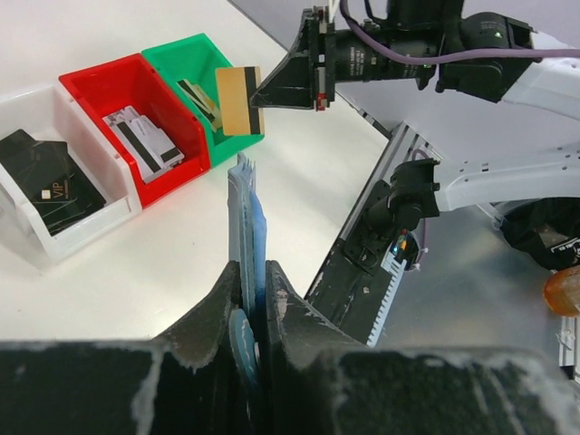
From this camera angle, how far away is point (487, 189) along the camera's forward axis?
0.544 m

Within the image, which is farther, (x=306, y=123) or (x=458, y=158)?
(x=458, y=158)

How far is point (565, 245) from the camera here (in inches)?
33.60

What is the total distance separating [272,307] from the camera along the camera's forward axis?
0.096 metres

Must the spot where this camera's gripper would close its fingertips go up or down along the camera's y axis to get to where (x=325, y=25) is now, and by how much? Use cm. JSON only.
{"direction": "up", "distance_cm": 21.1}

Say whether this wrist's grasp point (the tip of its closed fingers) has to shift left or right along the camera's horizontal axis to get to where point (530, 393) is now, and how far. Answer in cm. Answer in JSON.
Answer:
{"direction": "right", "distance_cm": 3.4}

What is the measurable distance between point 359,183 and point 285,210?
18.6cm

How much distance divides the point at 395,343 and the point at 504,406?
62.5 centimetres

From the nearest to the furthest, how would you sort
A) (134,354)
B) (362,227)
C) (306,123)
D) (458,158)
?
(134,354) < (362,227) < (306,123) < (458,158)

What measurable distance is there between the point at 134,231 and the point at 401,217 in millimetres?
385

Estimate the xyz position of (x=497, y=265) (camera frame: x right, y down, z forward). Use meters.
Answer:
(0.422, 0.097, 0.832)

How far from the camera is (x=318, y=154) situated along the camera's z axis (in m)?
0.718

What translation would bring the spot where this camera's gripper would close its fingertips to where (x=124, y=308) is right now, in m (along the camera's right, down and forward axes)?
(-0.180, 0.087, 0.294)

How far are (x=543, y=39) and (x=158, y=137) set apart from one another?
466 mm

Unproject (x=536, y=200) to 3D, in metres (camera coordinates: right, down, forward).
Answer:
(0.515, -0.036, 0.863)

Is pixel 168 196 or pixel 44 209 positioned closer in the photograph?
pixel 44 209

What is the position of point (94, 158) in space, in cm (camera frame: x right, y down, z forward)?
(-24.0, -7.3, 46.2)

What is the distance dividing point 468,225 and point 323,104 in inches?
21.32

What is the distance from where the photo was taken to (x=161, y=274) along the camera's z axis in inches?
18.96

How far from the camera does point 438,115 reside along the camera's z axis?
2.789ft

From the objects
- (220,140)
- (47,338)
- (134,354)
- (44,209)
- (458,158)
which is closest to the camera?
(134,354)

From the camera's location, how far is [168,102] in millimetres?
518

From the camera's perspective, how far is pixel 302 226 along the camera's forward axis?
2.056 ft

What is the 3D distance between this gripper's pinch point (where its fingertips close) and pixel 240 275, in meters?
0.027

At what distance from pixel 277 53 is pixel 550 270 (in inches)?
29.86

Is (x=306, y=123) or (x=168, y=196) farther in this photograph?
(x=306, y=123)

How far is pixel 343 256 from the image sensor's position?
2.095 feet
